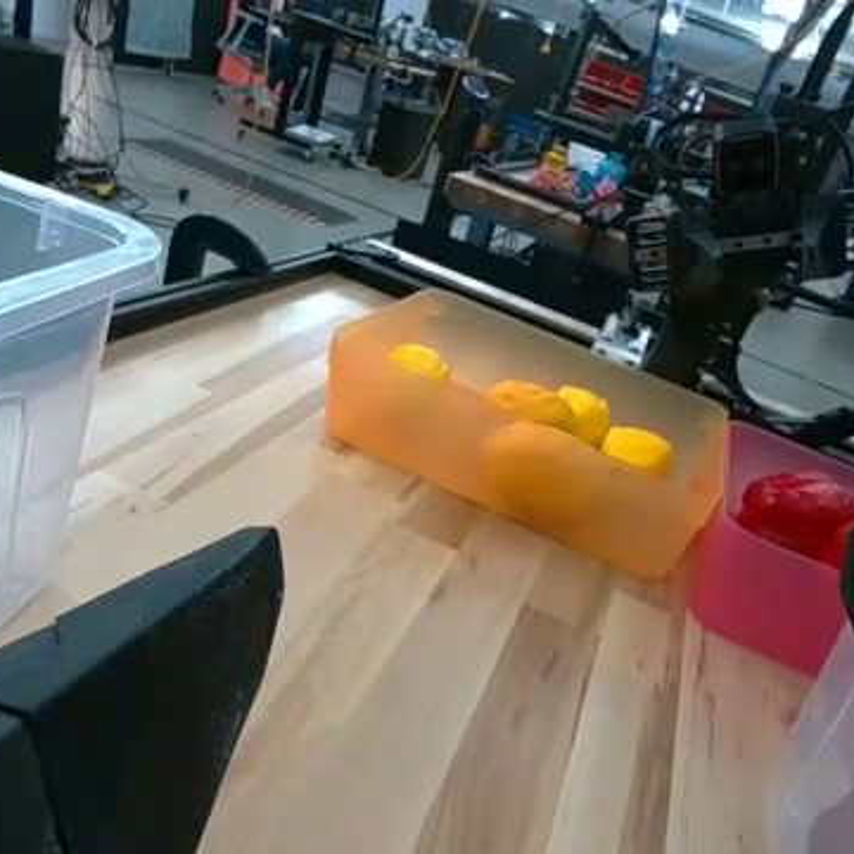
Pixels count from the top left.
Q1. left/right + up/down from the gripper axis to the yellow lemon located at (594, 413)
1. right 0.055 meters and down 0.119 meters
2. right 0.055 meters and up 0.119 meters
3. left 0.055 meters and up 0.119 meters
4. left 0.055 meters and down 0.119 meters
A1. 1.

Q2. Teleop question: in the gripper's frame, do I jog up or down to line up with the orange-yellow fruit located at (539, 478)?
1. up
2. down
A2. 2.

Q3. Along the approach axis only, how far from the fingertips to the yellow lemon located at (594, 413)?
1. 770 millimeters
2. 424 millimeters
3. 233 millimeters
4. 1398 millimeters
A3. 2.

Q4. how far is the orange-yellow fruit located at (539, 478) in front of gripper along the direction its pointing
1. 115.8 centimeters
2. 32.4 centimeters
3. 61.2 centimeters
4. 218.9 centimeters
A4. 2.

